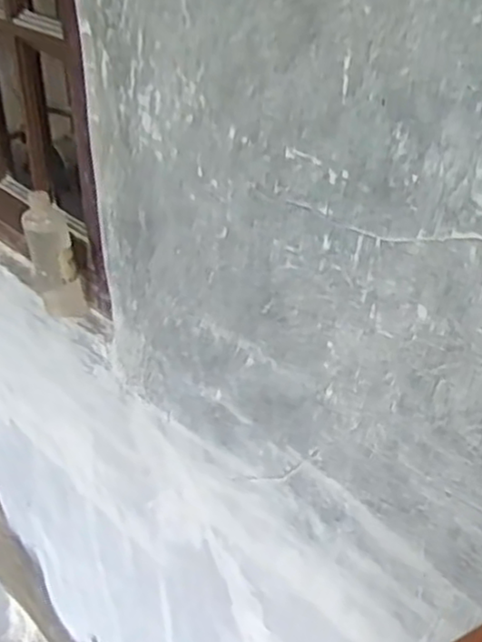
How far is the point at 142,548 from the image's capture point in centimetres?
102.4

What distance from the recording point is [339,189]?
0.504 metres

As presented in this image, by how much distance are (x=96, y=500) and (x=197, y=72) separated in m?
0.772

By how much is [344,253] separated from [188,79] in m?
0.207

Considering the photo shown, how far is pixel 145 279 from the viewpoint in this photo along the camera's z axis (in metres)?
0.766

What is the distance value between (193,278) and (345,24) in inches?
11.62

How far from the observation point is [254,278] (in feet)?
2.008

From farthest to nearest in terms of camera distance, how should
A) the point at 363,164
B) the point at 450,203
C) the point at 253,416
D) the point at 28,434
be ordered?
the point at 28,434 → the point at 253,416 → the point at 363,164 → the point at 450,203

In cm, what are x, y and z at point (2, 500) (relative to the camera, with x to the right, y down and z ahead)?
(-52.9, 41.4, 163.7)

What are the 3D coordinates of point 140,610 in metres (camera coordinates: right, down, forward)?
(-0.171, 0.497, 1.170)

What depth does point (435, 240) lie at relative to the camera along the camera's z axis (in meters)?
0.445

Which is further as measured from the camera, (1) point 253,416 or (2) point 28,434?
(2) point 28,434

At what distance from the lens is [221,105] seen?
58.7 cm

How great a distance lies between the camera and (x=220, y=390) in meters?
0.720

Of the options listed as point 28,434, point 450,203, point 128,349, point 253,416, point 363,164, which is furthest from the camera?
point 28,434

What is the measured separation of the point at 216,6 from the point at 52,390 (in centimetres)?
71.4

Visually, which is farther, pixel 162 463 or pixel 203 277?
pixel 162 463

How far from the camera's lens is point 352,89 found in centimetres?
47.1

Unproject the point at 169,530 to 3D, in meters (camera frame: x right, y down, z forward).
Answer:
(-0.095, 0.285, 0.931)

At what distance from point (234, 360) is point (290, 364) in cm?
8.2

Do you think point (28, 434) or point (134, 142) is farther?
point (28, 434)

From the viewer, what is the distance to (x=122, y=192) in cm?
74.1

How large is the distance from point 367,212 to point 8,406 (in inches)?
39.45
